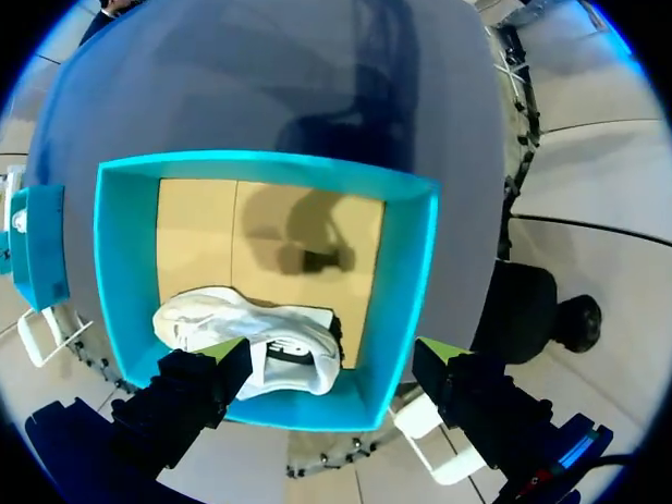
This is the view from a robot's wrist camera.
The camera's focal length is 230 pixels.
1. The point at (150, 353): how much farther than the point at (256, 421) (mm)? No need to be exact. Just the number.
45
2. The point at (526, 205): how much farther than the shoebox at (406, 270) (mm)? No need to be exact. Just the number.
709
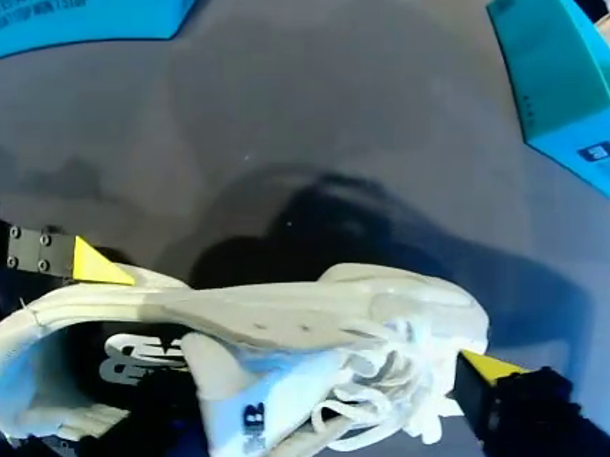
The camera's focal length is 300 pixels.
3. The point at (582, 349): how much farther than the point at (403, 189) (mm)? No need to be exact. Just the number.
50
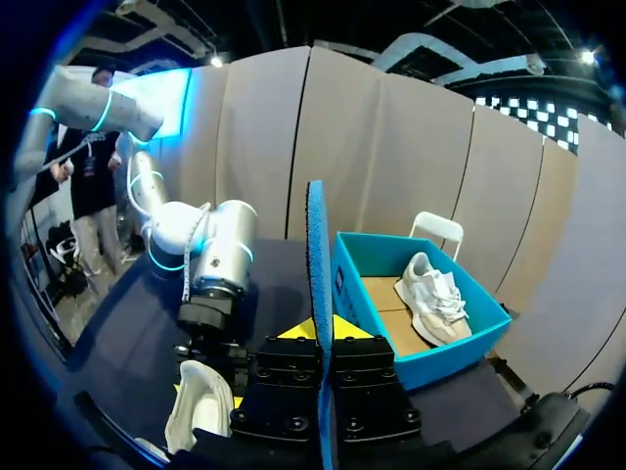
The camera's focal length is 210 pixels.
4. The point at (430, 222): how much farther than the point at (260, 244) (mm)? No need to be exact. Just the number.
802
